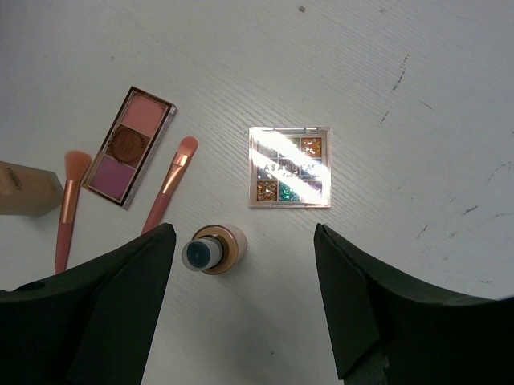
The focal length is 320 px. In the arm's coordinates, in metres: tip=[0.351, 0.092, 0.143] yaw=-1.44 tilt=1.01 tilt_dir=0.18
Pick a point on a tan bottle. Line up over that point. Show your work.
Tan bottle: at (30, 192)
Spot straight below the gripper: (261, 234)
Error right in the picture ≈ -0.187 m
Error up in the picture ≈ 0.032 m
Picture right, in the arm's axes = (cos(yaw), sin(yaw)) = (cos(-1.44), sin(-1.44)) = (0.130, -0.991)
Picture up, in the arm's axes = (-sin(yaw), cos(yaw)) = (0.991, 0.130)
Move = error right × picture right + error up × picture up = -0.187 × (0.130, -0.991) + 0.032 × (0.991, 0.130) = (0.007, 0.189) m
Goal = tip + move = (0.351, 0.092) + (0.007, 0.189) = (0.358, 0.281) m
Distance to move = √(0.007² + 0.189²) = 0.189 m
Lined up already (within 0.02 m)? 0.189 ≥ 0.02, so no
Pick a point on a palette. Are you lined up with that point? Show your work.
Palette: at (145, 115)
Spot straight below the gripper: (261, 234)
Error right in the picture ≈ -0.108 m
Error up in the picture ≈ 0.107 m
Picture right, in the arm's axes = (cos(yaw), sin(yaw)) = (cos(-1.44), sin(-1.44)) = (0.130, -0.991)
Picture up, in the arm's axes = (-sin(yaw), cos(yaw)) = (0.991, 0.130)
Move = error right × picture right + error up × picture up = -0.108 × (0.130, -0.991) + 0.107 × (0.991, 0.130) = (0.092, 0.121) m
Goal = tip + move = (0.351, 0.092) + (0.092, 0.121) = (0.443, 0.213) m
Distance to move = √(0.092² + 0.121²) = 0.152 m
Lined up (within 0.02 m)? 0.152 ≥ 0.02, so no
